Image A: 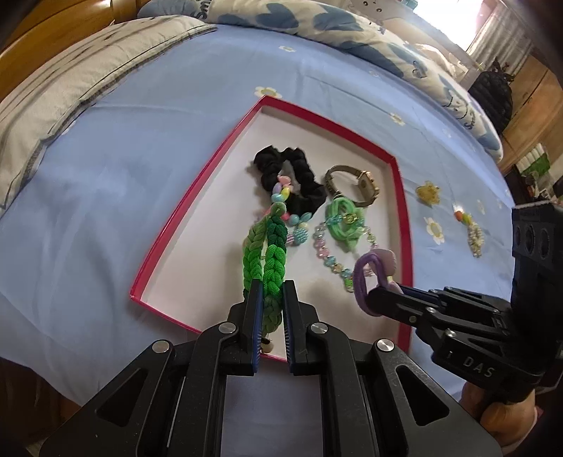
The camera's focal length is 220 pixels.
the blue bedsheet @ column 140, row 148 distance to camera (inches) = 7.8
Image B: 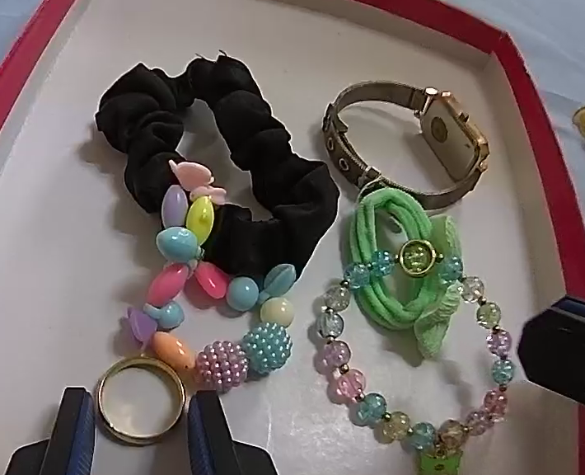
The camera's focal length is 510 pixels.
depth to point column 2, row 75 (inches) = 5.3
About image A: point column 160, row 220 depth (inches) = 6.6
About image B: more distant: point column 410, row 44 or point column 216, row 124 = point column 410, row 44
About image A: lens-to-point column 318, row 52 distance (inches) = 19.4
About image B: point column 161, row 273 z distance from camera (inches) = 5.1
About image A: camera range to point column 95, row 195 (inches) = 6.2
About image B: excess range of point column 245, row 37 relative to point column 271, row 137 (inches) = 2.2
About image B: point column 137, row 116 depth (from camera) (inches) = 5.9
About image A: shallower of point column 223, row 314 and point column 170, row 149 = point column 223, row 314
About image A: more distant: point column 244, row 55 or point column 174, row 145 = point column 244, row 55
